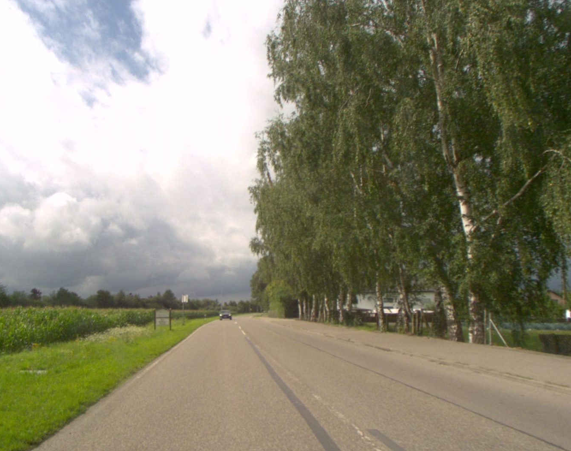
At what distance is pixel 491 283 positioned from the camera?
42.4 ft

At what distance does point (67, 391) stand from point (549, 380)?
935 centimetres

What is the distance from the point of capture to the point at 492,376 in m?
8.46

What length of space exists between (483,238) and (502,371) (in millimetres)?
5530

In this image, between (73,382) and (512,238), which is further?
(512,238)

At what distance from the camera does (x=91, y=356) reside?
34.2 ft

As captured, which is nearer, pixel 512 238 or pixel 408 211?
pixel 512 238

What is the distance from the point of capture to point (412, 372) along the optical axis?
9.48 metres

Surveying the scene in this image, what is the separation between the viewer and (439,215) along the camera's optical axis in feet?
48.9

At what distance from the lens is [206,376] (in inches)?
343

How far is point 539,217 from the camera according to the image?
43.2 feet

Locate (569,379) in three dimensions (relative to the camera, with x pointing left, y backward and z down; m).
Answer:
(-5.39, -8.21, 3.06)

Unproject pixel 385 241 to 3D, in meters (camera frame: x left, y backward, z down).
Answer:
(-3.75, -16.55, 0.79)

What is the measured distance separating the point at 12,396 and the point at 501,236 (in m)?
13.4

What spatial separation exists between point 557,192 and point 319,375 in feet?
22.4

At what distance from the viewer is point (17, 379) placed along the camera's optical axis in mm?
7248

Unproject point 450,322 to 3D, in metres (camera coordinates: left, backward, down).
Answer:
(-5.72, -14.80, 3.55)

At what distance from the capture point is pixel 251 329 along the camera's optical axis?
27.3 m

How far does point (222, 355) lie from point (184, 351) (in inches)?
82.8

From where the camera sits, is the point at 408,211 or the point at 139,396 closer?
the point at 139,396

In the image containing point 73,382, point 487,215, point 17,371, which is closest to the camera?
point 73,382

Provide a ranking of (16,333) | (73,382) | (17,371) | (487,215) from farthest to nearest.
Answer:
(16,333) → (487,215) → (17,371) → (73,382)

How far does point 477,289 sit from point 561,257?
7.56 feet
